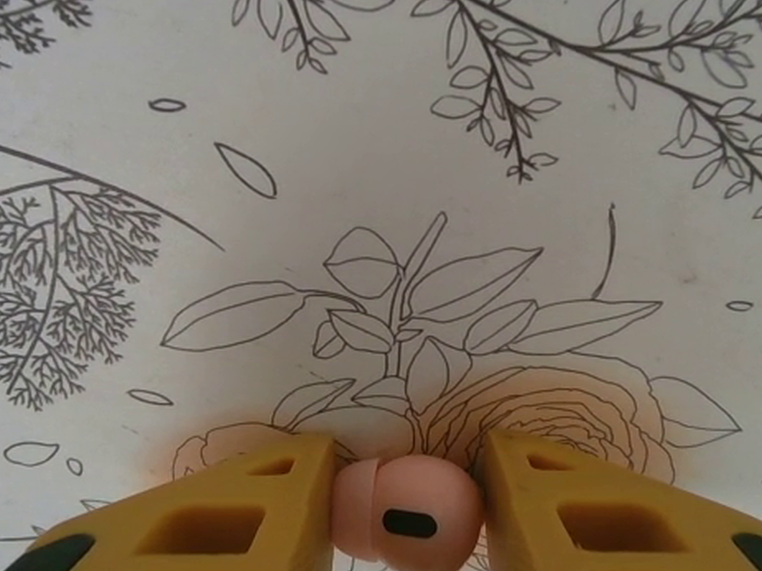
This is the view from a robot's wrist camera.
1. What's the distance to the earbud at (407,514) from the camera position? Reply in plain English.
In camera coordinates, the earbud at (407,514) has a depth of 8.5 cm.
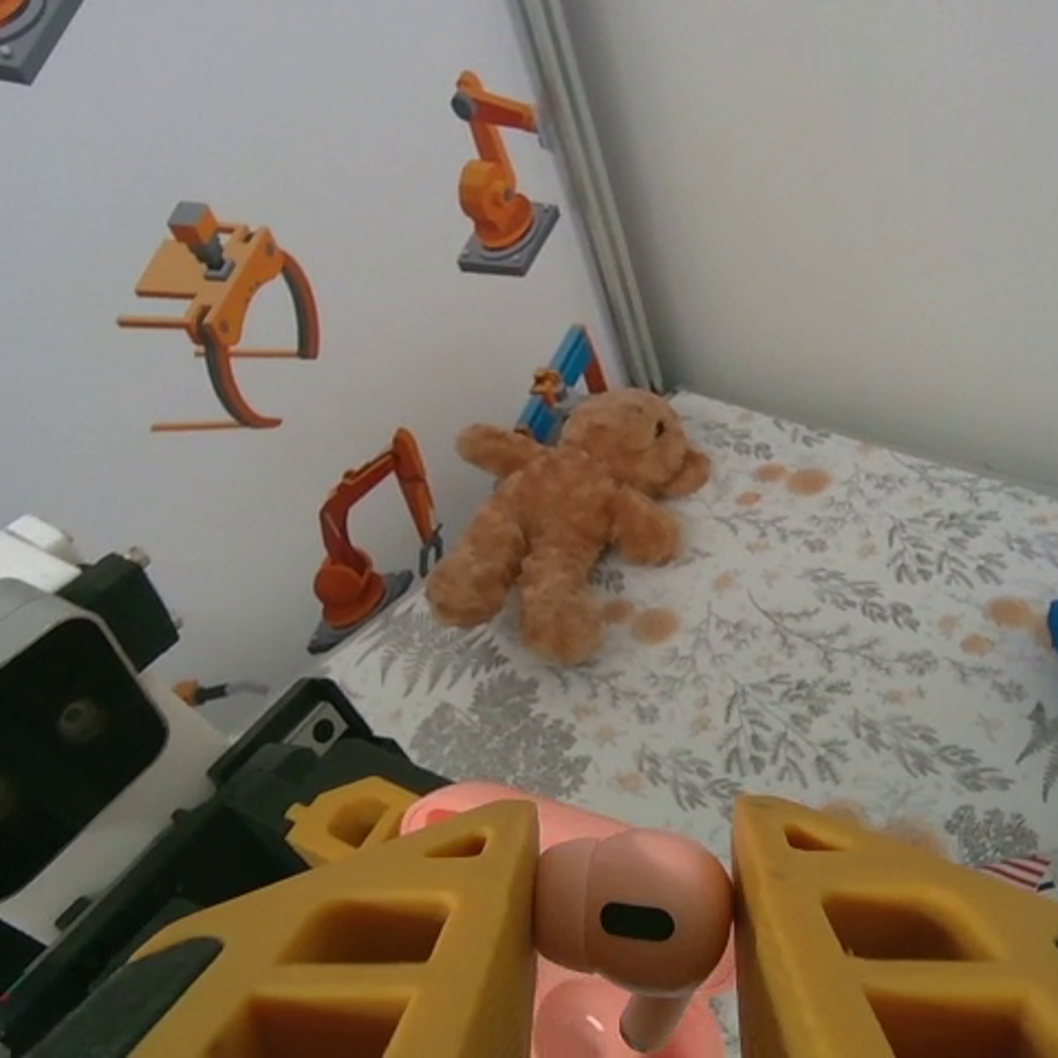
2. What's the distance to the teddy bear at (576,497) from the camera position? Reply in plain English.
In camera coordinates, the teddy bear at (576,497) has a depth of 73.5 cm.
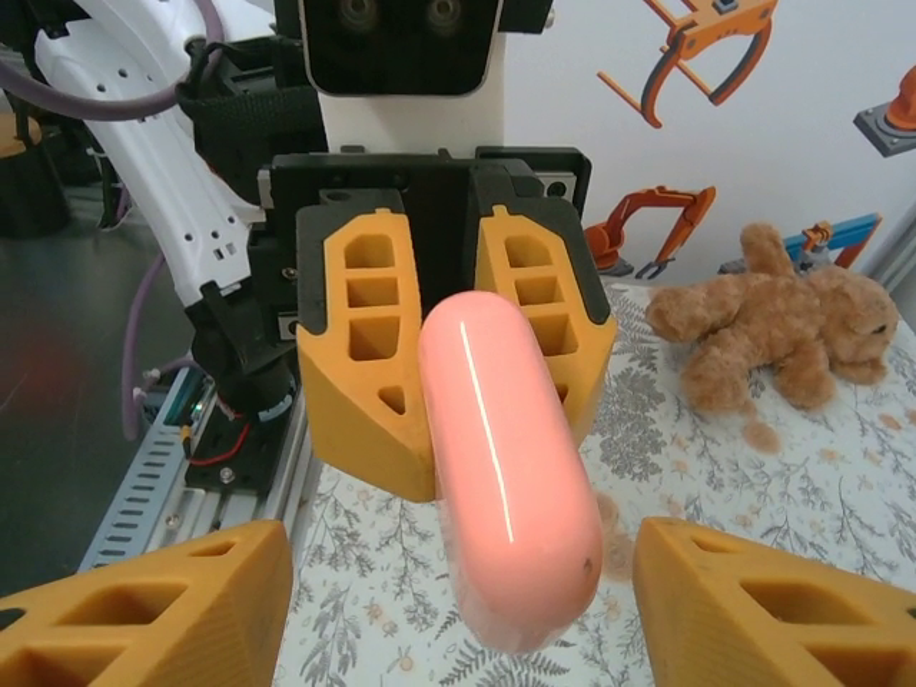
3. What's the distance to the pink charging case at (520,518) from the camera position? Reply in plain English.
In camera coordinates, the pink charging case at (520,518) has a depth of 8.0 cm.
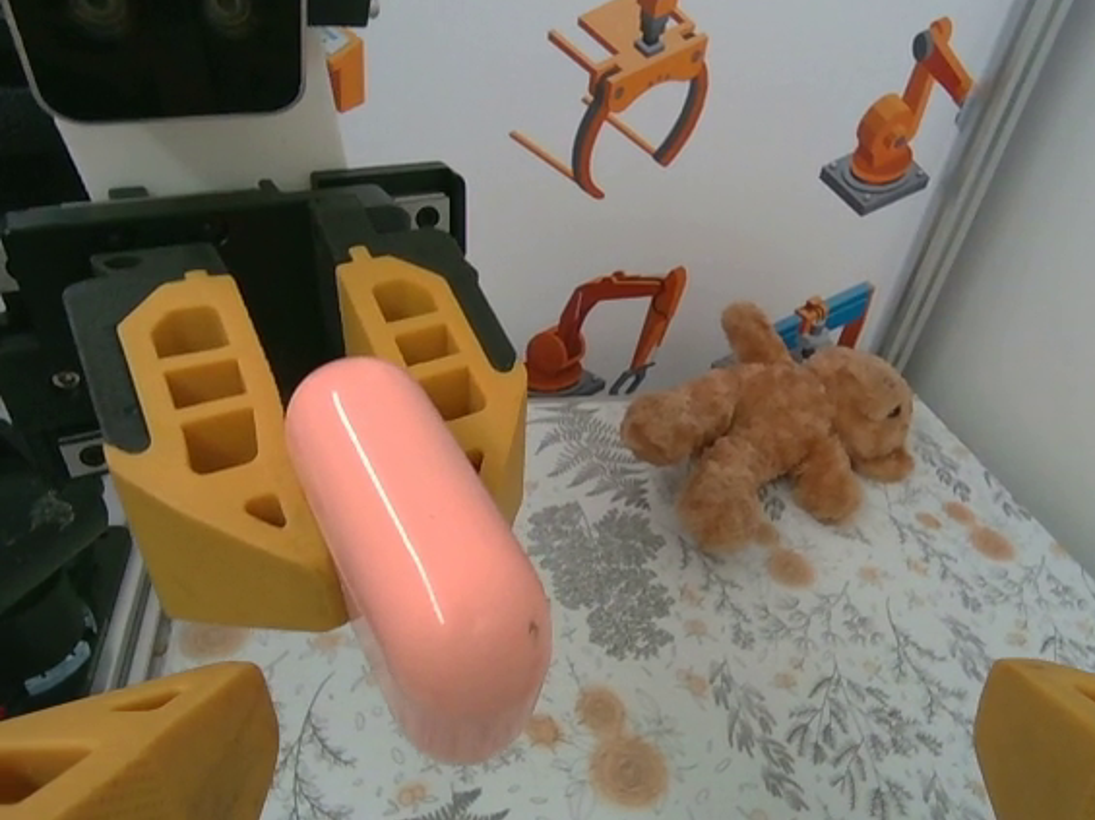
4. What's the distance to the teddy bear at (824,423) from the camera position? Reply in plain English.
In camera coordinates, the teddy bear at (824,423) has a depth of 66.9 cm.
